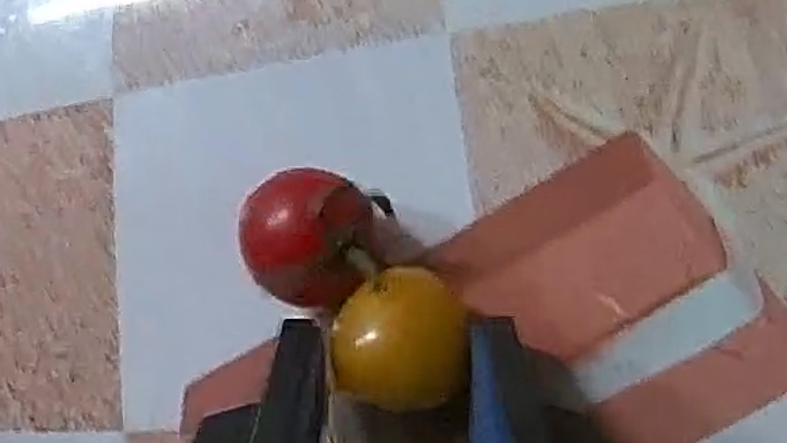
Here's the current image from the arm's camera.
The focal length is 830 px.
Imagine sliding the yellow tomato at [400, 336] to where the red tomato at [305, 234] is: how far left/right, up/down and forward/back does it go, by the camera's axes? Answer in centimeters.
Answer:
Left by 1.4 cm / up by 1.4 cm / forward by 0.4 cm
I'm curious, is the red tomato at [305, 234] wider than 4.2 cm?
Answer:
No
